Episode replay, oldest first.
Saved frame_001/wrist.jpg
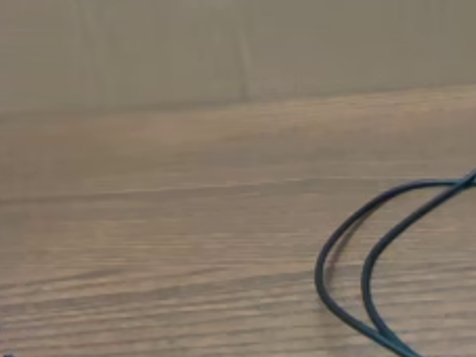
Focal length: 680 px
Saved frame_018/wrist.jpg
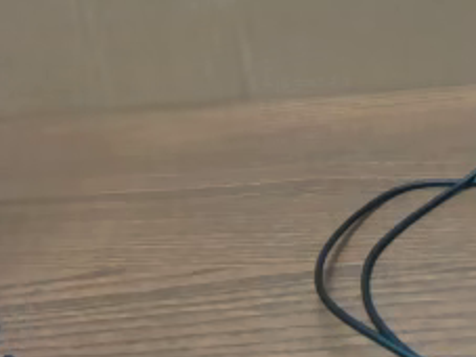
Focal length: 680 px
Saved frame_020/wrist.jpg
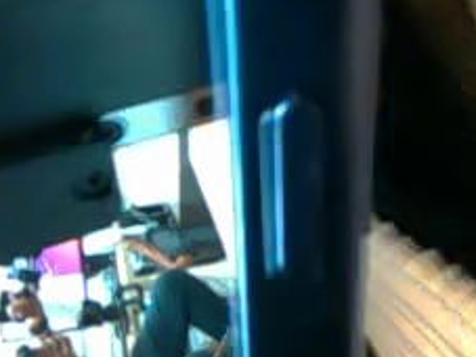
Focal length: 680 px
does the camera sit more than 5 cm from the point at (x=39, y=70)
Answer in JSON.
{"result": true}

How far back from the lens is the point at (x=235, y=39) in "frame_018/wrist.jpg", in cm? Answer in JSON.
{"result_cm": 61.0}

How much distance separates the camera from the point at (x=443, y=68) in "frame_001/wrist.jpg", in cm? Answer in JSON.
{"result_cm": 57.5}

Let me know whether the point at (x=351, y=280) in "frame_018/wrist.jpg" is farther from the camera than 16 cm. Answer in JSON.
{"result": true}

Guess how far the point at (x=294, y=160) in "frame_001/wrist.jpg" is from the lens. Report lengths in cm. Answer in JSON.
{"result_cm": 52.5}

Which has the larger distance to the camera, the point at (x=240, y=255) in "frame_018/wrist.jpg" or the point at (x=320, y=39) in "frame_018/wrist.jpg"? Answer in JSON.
{"result": "point at (x=320, y=39) in \"frame_018/wrist.jpg\""}

